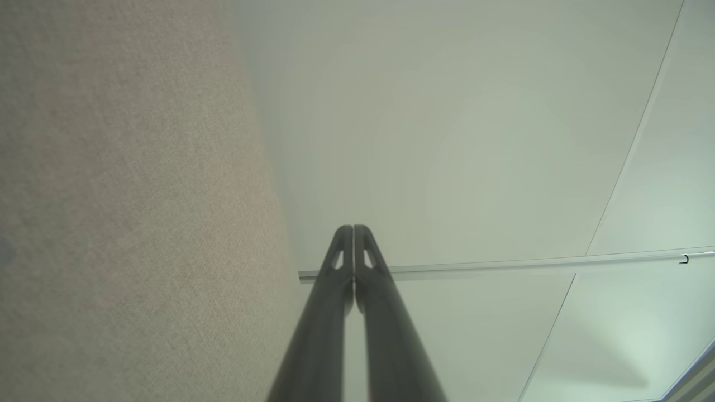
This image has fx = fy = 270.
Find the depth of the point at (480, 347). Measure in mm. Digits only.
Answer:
1155
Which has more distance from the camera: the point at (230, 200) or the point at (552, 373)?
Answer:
point at (552, 373)
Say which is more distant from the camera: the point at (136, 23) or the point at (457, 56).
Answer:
point at (457, 56)
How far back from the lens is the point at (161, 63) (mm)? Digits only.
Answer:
186
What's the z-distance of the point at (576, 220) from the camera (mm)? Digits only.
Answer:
815
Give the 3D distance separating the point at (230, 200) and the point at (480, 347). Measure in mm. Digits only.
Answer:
1246
